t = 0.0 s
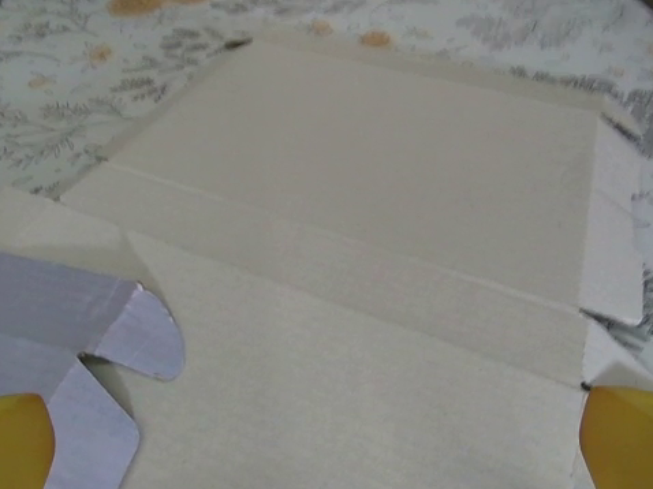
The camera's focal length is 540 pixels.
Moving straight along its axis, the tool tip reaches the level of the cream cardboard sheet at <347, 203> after 124 mm.
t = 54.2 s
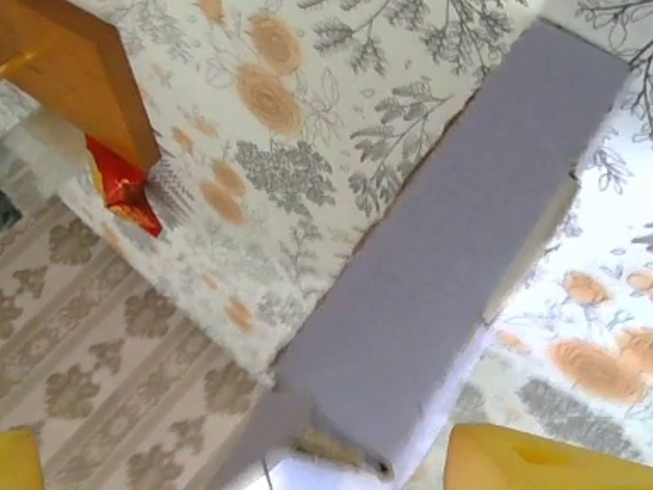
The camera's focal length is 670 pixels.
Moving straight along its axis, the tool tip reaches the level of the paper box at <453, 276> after 59 mm.
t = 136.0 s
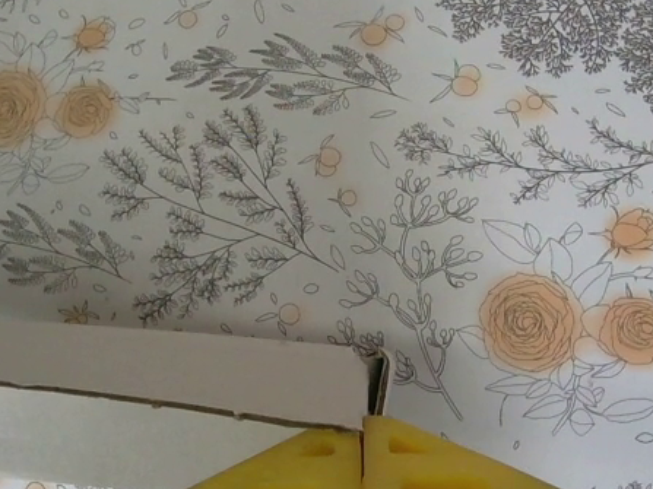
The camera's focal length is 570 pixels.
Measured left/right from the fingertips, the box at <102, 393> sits 47 mm left.
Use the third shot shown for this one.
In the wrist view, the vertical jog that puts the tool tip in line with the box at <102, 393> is 2 mm up.
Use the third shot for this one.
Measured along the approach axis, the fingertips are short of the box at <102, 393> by 11 mm.
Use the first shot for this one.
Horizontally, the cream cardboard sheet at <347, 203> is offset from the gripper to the right.
